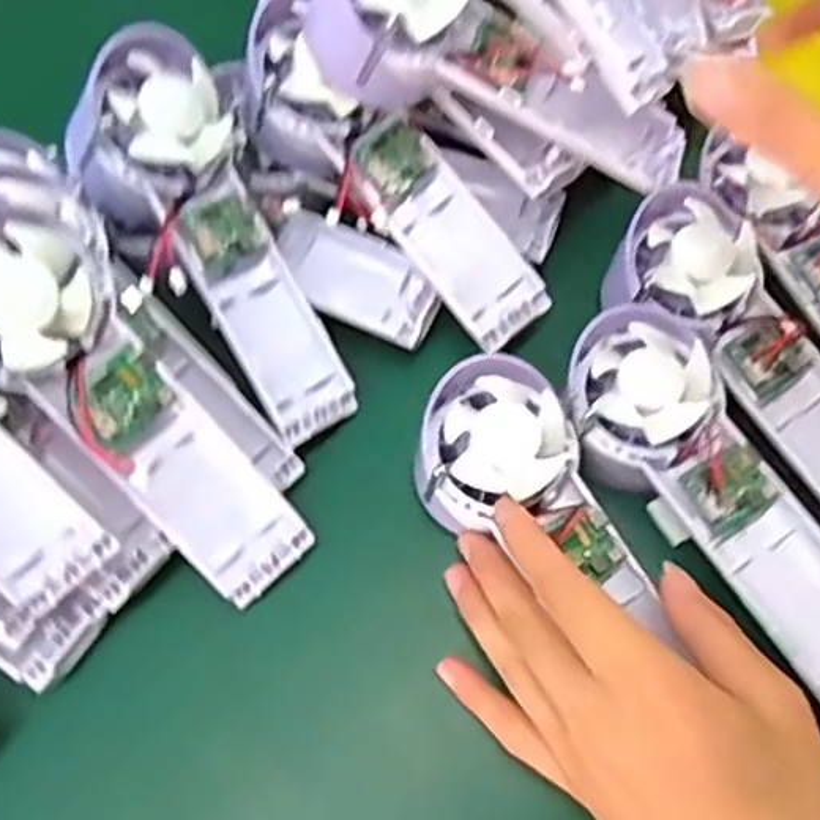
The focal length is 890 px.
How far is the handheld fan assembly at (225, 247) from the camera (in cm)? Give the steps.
Opposite edges: (102, 45), (310, 439)
True span ~ 19.4 cm
Span in pixels = sqrt((310 - 102)**2 + (439 - 45)**2) = 446 px
Depth = focal length * true span / span in pixels = 890 * 19.4 / 446 = 38.7 cm
